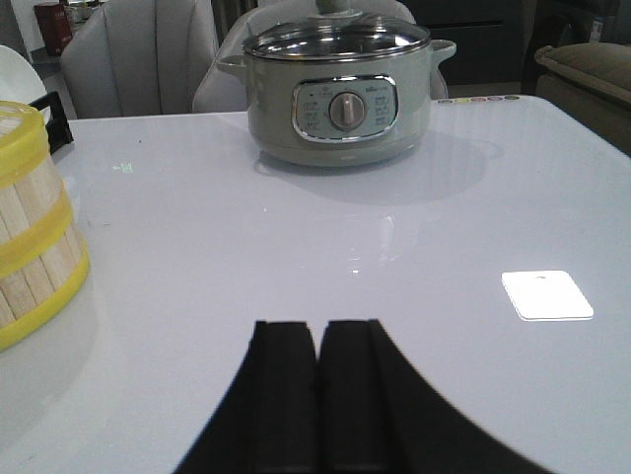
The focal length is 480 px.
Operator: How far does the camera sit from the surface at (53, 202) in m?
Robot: 0.399 metres
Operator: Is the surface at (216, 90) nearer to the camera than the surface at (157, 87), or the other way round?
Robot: the surface at (216, 90)
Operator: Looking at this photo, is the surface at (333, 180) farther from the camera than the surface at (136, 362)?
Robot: yes
